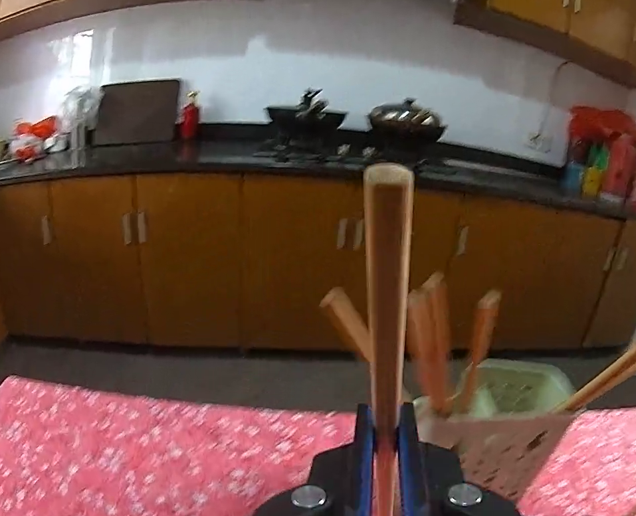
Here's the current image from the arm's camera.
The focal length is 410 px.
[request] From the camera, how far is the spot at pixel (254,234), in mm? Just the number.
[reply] 1377
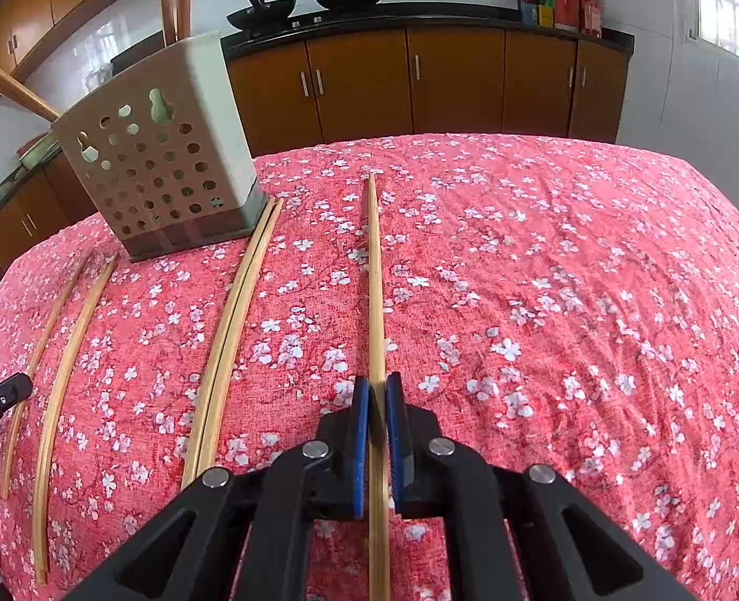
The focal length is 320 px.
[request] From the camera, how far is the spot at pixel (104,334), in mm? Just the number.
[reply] 169
